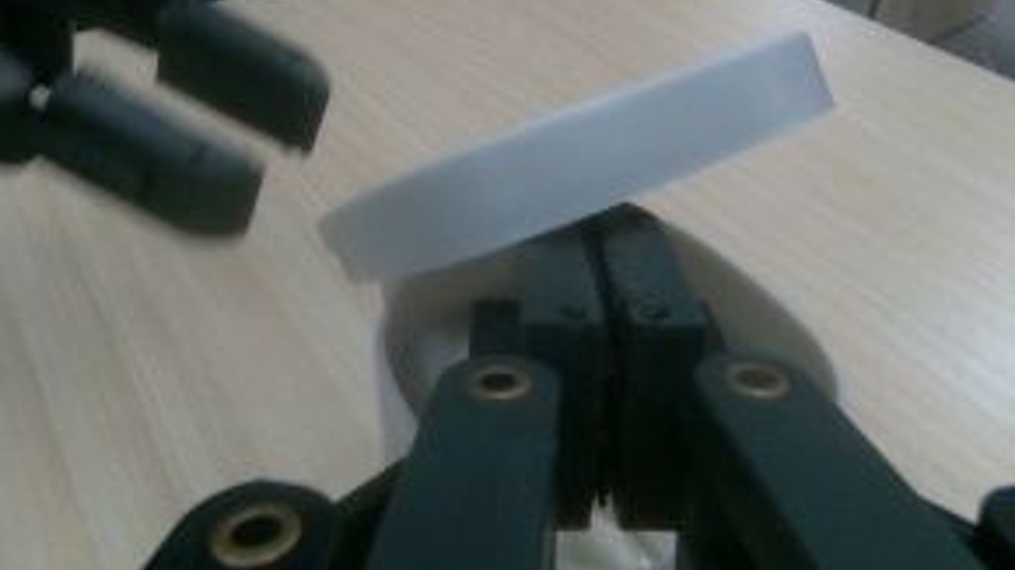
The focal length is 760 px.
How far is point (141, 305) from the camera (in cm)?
27.9
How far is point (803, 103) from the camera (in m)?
0.093
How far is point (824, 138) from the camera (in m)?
0.376
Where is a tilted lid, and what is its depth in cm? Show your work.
Location: (582, 155)
Endpoints: (556, 112), (596, 213)
Apparent span = √((596 − 556)² + (213 − 112)²) = 109 px
True span ≈ 1.3 cm
Distance = focal length × true span / apparent span = 760 × 1.3 / 109 = 9.1 cm
